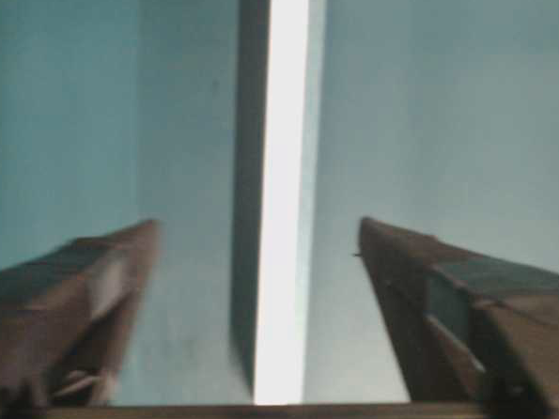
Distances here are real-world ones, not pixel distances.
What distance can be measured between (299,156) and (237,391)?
0.142 m

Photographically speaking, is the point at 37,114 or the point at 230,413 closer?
the point at 230,413

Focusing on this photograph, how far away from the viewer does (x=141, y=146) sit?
0.315 m

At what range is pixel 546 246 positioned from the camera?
0.330 meters

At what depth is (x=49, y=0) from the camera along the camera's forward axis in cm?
30.1

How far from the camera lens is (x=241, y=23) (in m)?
0.306

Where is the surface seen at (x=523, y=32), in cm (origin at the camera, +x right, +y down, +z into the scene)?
(12.6, -9.2, 31.0)

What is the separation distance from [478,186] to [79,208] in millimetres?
216

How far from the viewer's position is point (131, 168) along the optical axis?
1.041ft

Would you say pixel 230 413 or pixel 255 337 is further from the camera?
pixel 255 337

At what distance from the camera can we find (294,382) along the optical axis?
35.0 centimetres

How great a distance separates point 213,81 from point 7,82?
10.9 cm

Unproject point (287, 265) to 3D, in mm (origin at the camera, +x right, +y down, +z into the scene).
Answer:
(4, 31, 332)

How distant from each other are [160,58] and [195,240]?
9.9 centimetres

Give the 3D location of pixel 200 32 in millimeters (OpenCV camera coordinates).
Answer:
(-41, -92, 307)

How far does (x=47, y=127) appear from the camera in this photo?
0.313 m

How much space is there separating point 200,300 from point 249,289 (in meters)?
0.028

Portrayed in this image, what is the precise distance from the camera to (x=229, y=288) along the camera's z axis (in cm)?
33.3

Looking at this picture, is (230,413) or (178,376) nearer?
(230,413)

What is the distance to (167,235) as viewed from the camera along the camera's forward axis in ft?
1.066

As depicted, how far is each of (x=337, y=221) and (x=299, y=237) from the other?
0.023 metres
